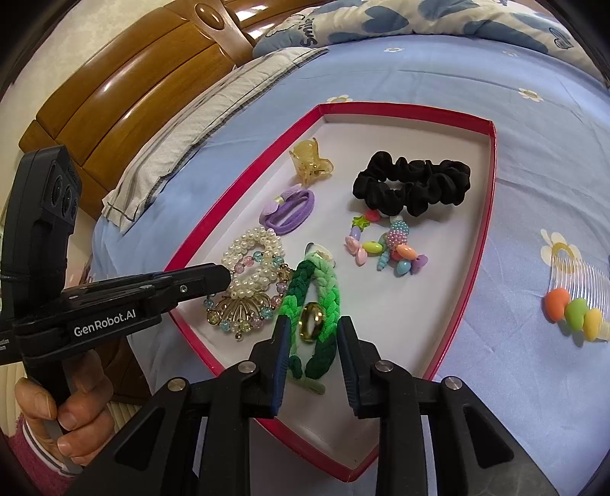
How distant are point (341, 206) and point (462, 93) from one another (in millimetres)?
263

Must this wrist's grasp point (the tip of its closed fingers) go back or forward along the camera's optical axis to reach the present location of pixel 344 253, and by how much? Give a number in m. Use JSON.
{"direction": "forward", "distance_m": 0.034}

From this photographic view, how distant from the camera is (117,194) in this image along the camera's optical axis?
0.436 meters

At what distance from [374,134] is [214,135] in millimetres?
368

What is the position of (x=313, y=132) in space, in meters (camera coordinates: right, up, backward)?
(0.005, 0.164, -0.266)

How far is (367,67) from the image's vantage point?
0.340 metres

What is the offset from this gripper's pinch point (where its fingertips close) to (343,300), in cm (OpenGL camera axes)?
(2.0, 1.2, -1.7)

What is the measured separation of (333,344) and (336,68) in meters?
0.541

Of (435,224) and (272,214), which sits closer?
(435,224)

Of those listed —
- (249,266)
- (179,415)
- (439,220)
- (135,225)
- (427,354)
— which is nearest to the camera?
(179,415)

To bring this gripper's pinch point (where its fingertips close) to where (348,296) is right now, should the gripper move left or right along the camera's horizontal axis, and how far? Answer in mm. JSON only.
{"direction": "right", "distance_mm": 23}

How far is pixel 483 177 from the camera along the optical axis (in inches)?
5.80

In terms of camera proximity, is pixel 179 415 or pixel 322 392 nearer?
pixel 179 415

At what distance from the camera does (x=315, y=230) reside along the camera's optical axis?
18.3 centimetres

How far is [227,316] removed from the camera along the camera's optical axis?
0.532 feet

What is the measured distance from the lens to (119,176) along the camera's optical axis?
586mm

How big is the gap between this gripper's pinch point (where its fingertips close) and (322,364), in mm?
22

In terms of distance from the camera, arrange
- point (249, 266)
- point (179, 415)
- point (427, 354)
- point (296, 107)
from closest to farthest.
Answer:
point (179, 415), point (427, 354), point (249, 266), point (296, 107)

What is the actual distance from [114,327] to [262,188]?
205mm

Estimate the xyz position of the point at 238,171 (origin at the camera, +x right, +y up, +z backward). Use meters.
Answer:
(-0.097, 0.122, -0.288)

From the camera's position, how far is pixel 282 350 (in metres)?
0.095

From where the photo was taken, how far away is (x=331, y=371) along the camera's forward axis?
124 millimetres

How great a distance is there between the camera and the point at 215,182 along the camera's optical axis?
29.8cm

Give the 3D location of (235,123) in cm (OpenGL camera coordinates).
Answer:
(-15.4, 28.6, -40.9)

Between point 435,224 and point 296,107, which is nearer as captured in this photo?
point 435,224

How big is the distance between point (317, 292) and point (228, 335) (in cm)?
7.5

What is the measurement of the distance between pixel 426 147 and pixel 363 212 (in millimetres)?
100
